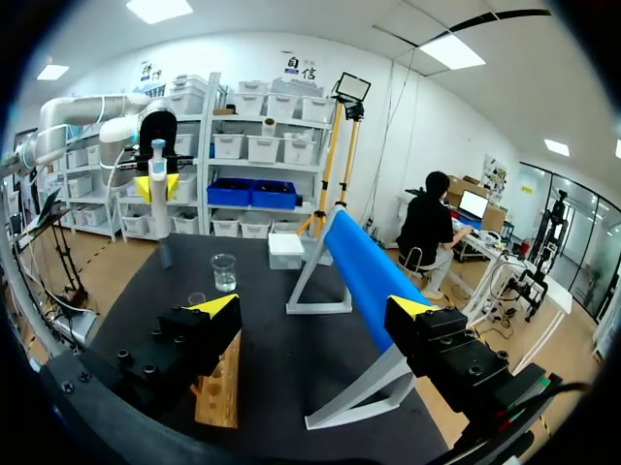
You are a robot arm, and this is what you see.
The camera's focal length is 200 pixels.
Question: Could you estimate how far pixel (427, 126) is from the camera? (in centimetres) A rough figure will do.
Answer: The depth is 241 centimetres.

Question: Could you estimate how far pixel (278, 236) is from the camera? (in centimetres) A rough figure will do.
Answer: The depth is 69 centimetres.

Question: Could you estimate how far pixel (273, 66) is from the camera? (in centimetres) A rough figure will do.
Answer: The depth is 179 centimetres.

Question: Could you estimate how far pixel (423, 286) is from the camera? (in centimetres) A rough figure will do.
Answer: The depth is 191 centimetres.

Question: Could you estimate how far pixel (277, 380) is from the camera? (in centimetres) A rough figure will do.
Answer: The depth is 29 centimetres.

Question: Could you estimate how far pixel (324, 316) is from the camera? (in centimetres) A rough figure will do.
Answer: The depth is 47 centimetres.

